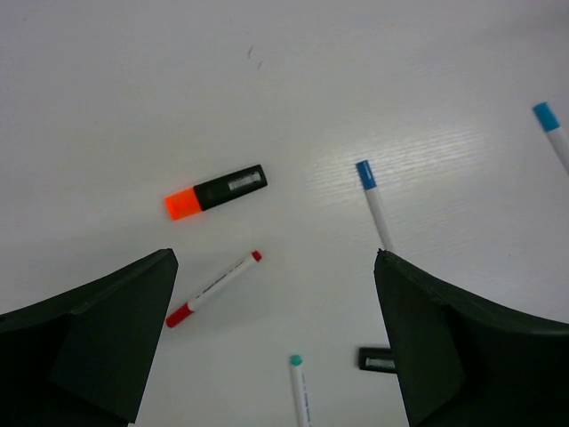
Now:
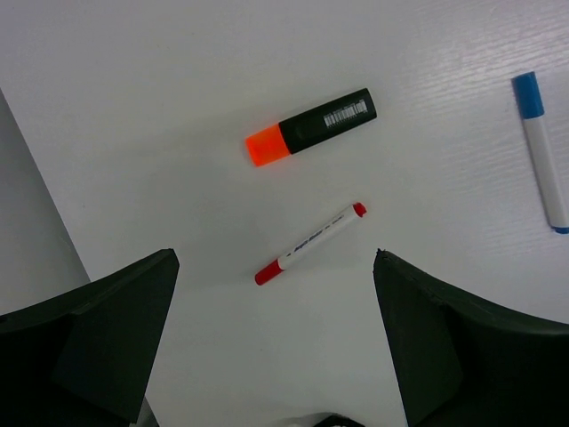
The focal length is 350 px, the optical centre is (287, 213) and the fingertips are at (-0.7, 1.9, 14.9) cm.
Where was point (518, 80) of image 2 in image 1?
[359, 164]
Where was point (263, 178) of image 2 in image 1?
[178, 230]
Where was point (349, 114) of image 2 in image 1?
[247, 181]
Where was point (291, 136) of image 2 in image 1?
[203, 196]
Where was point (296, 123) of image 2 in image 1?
[207, 186]
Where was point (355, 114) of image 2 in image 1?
[251, 181]
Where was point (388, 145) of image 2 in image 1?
[276, 206]
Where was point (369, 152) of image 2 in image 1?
[263, 211]
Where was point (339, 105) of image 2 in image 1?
[240, 175]
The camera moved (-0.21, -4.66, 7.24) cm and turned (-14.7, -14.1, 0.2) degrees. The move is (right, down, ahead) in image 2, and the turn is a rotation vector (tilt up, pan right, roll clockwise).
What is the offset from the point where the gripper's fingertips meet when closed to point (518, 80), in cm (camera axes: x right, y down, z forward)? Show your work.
Same point in image 1: (359, 164)
Lens distortion: too large to triangulate
Estimated depth ≈ 24.1 cm
Right of the camera ≈ 16.1 cm
Down from the camera ≈ -9.3 cm
Offset = (right, down, depth) − fingertips = (16.1, -9.3, 24.1) − (-0.7, 1.9, 14.9) = (16.8, -11.2, 9.2) cm
Between the fingers? no
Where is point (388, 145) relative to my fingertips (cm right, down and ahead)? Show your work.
Same point in image 1: (276, 206)
Lens distortion: small
Without the rotation = (276, 206) rotated by (14.7, 14.1, -0.2) degrees = (365, 112)
Shift in y = 112 − 145 = -33 px
Pixels from centre = 112 − 213 = -101 px
Depth = (focal length × move down − pixels from centre × move ahead) / shift = (350 × (-4.66) − (-101) × 7.24) / (-33) = (-1631 − (-731.24)) / (-33) = -899.76 / (-33) = 27.3 cm
Right of the camera = (x − centre x) × depth / focal length = (388 − 287) × 27.3 / 350 = 7.9 cm
Down from the camera = (y − centre y) × depth / focal length = (145 − 213) × 27.3 / 350 = -5.3 cm
Offset = (right, down, depth) − fingertips = (7.9, -5.3, 27.3) − (-0.7, 1.9, 14.9) = (8.6, -7.2, 12.4) cm
Between the fingers? no
